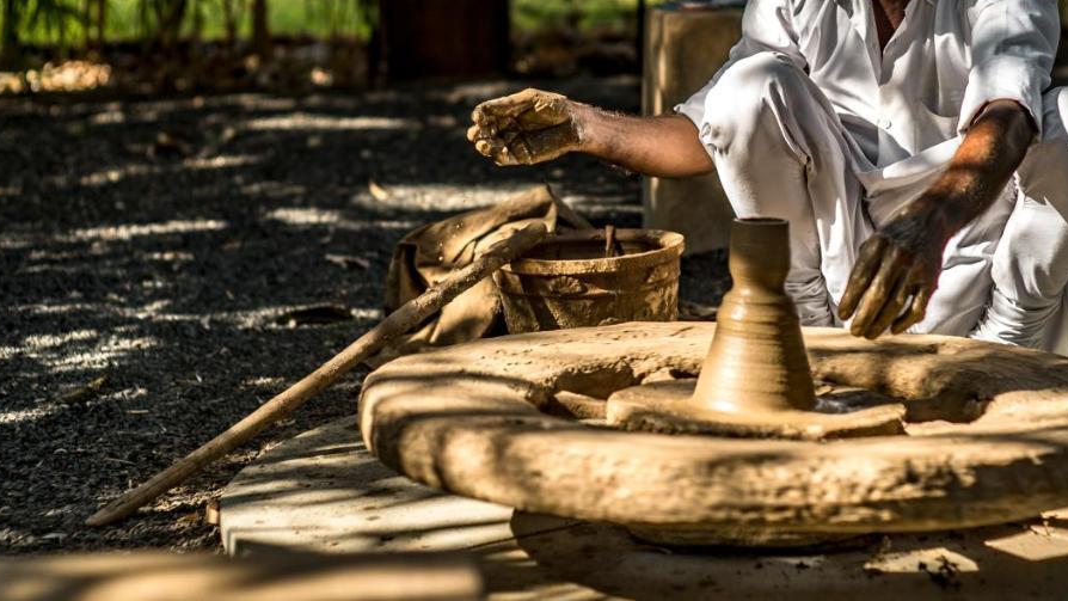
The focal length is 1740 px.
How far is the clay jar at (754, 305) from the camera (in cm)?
276.2
